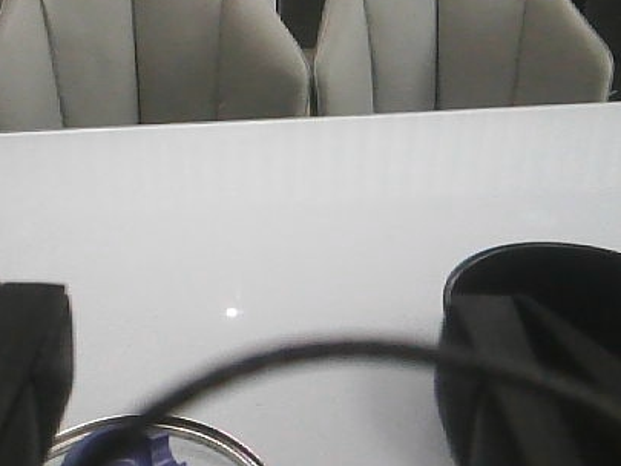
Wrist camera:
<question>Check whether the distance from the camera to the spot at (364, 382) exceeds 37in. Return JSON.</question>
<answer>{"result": false}</answer>
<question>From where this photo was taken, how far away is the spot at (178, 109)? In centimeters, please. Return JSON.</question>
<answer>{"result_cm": 113.6}</answer>
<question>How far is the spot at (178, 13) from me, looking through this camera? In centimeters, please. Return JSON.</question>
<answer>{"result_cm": 109.8}</answer>
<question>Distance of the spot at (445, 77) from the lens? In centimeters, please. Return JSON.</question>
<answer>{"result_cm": 124.9}</answer>
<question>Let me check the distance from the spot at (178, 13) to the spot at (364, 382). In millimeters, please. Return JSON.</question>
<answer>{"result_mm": 754}</answer>
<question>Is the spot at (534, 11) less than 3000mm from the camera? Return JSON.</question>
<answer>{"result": true}</answer>
